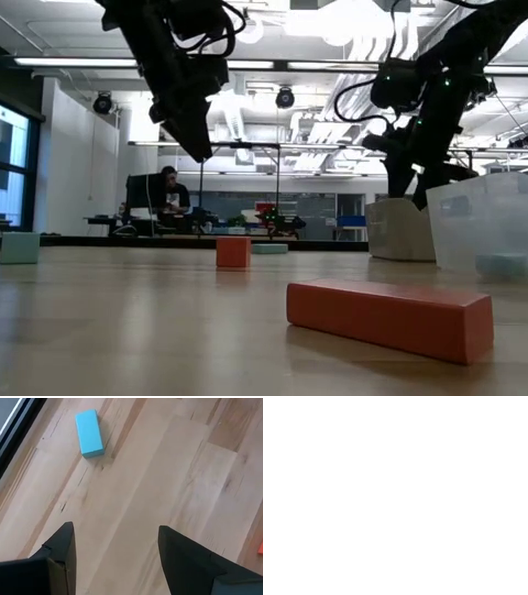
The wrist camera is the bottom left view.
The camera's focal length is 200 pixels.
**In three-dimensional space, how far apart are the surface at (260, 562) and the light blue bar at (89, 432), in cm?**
24.7 centimeters

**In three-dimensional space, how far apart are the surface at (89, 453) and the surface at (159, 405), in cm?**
11.3 centimeters

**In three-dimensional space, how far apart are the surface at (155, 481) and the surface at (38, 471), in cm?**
15.7 centimeters

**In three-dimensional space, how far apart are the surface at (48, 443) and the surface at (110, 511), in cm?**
13.3 centimeters

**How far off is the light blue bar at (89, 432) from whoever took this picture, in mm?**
262 millimeters

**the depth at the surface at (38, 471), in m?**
0.270 meters

